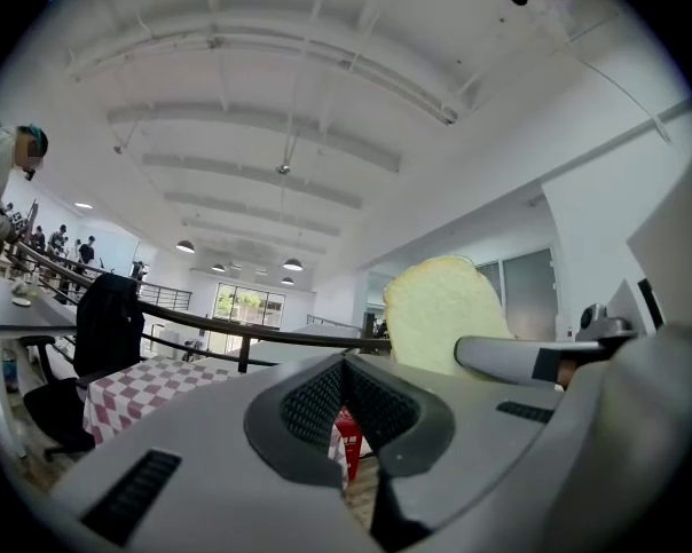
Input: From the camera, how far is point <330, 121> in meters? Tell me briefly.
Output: 1.95 meters from the camera.
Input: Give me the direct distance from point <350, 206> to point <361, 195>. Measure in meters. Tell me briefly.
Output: Just about 0.38 meters.
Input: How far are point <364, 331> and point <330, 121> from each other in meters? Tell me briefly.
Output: Approximately 3.32 meters.
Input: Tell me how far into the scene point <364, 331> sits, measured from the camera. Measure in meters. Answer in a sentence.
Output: Its depth is about 2.85 meters.
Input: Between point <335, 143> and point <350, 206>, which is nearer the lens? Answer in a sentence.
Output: It looks like point <335, 143> is nearer.
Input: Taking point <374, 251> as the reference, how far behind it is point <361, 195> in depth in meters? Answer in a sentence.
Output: Point <361, 195> is farther by 0.59 meters.
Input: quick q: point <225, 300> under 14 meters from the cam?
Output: yes
